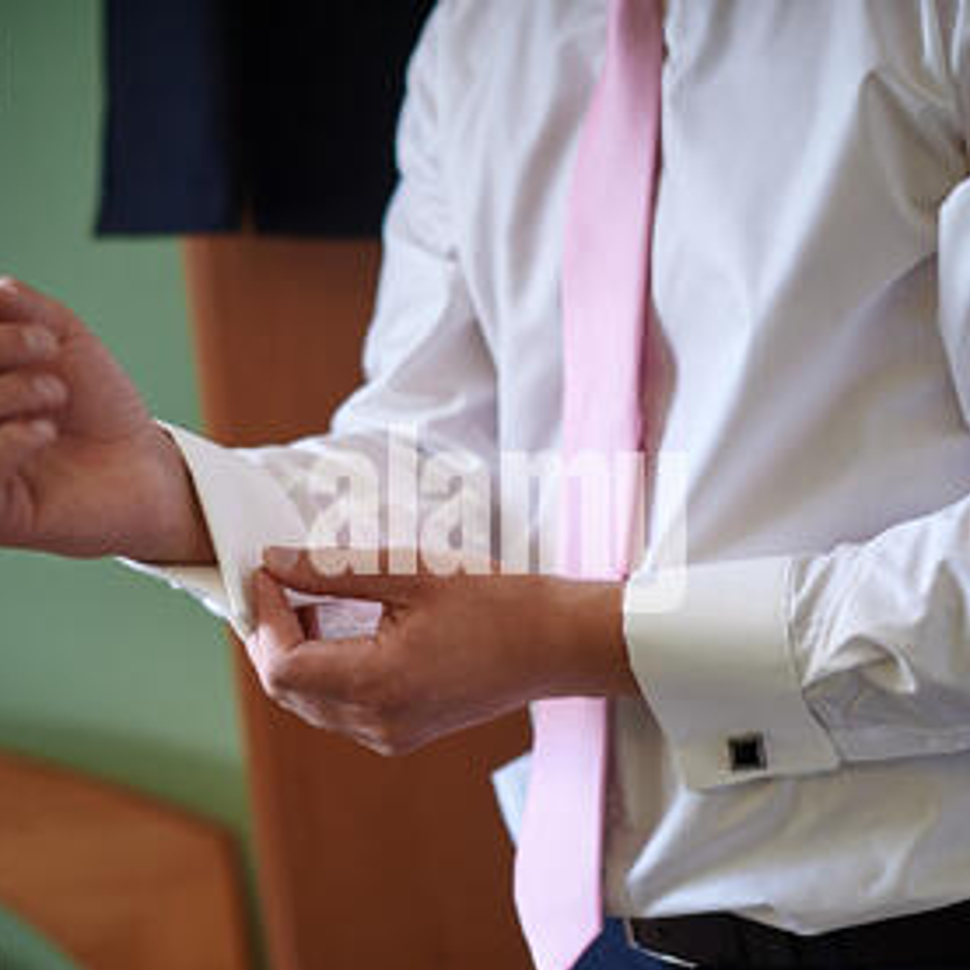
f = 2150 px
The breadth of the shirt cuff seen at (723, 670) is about 7.7 cm.
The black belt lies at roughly 112.6 cm from the camera.
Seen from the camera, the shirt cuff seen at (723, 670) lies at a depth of 108.1 cm.
